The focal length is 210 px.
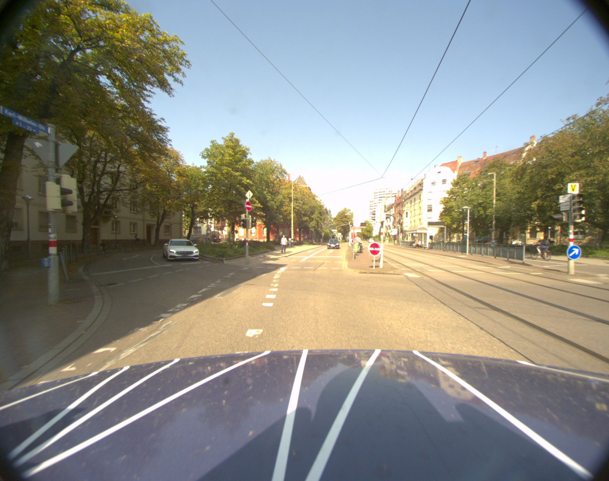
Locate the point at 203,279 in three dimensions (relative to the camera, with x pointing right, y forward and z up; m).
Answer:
(-4.14, 8.65, -1.47)

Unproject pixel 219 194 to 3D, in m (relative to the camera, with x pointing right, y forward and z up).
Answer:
(-7.65, 18.97, 4.33)

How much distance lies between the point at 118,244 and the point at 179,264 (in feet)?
56.1

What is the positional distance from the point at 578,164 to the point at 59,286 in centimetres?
3275

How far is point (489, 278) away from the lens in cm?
858

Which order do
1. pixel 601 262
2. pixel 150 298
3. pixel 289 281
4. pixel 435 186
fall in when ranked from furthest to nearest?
pixel 435 186
pixel 601 262
pixel 289 281
pixel 150 298

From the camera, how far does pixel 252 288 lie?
7.02m

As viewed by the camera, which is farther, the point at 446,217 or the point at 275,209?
the point at 446,217

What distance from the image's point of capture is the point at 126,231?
29186 millimetres

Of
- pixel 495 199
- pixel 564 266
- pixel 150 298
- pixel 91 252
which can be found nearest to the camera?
pixel 150 298

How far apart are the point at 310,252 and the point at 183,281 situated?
16.5m

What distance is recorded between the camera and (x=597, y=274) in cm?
947

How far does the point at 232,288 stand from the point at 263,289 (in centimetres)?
117

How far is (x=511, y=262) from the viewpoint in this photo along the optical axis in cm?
1318

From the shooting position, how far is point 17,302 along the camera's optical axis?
215 inches

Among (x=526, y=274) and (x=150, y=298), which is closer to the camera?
(x=150, y=298)

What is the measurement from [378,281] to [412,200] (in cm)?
7025

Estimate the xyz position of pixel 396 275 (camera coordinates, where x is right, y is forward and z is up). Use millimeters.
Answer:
(3719, 8746, -1328)

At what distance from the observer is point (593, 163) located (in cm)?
1491

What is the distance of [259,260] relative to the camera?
16.2m

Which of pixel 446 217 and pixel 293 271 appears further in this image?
pixel 446 217

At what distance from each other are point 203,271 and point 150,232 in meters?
31.1

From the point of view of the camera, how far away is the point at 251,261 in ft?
49.5
